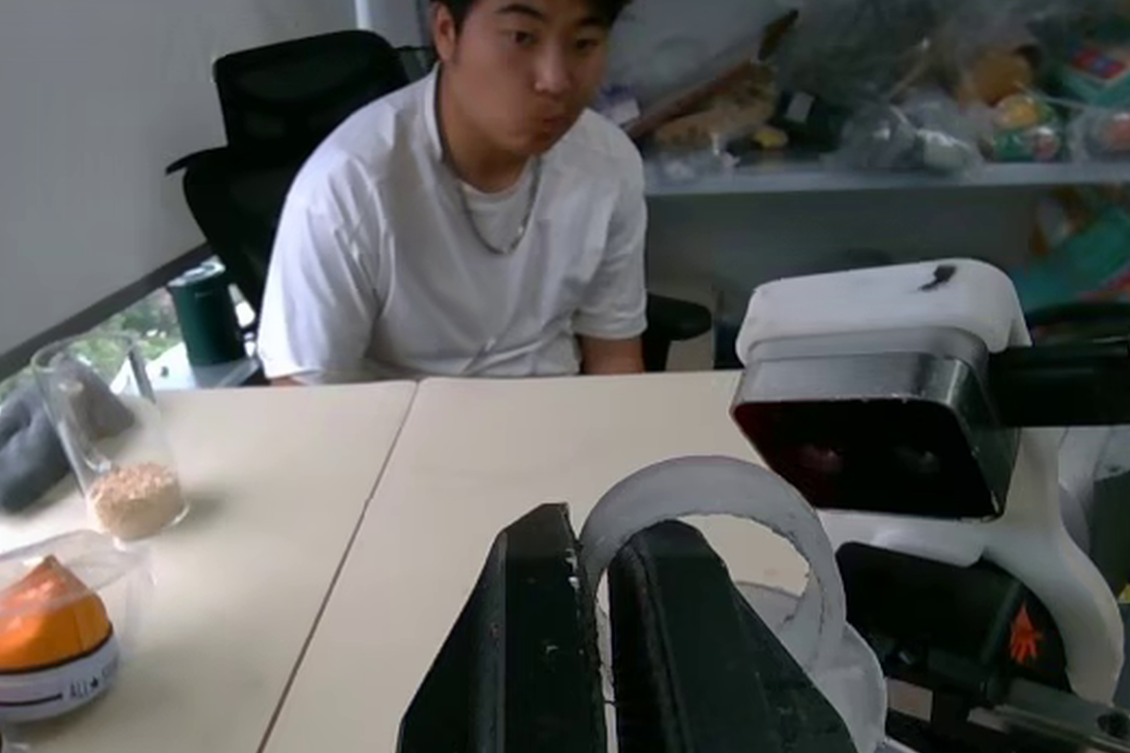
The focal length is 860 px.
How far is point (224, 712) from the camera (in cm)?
41.3
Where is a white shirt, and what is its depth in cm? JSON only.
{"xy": [384, 289], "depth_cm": 95.5}
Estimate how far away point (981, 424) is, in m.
0.14
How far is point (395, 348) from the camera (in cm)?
100.4
